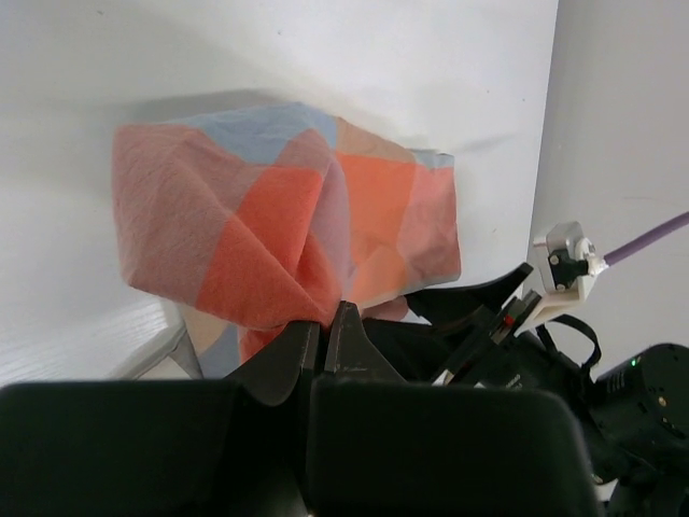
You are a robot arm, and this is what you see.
i need the depth for pixel (636, 95)
Report lengths in cm. -> about 53.7cm
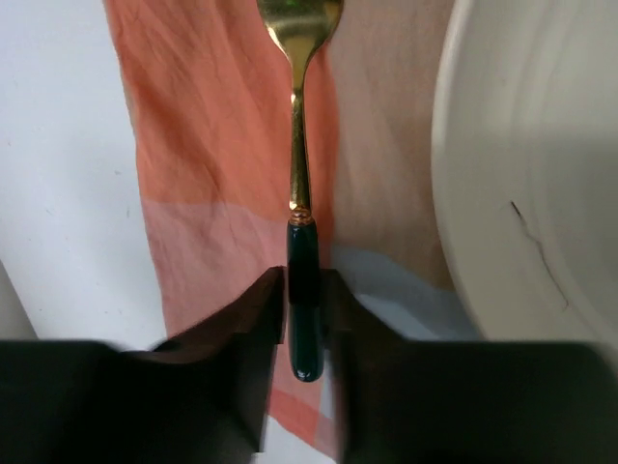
i need the depth for pixel (111, 104)
Report lengths in cm. -> about 19.4cm
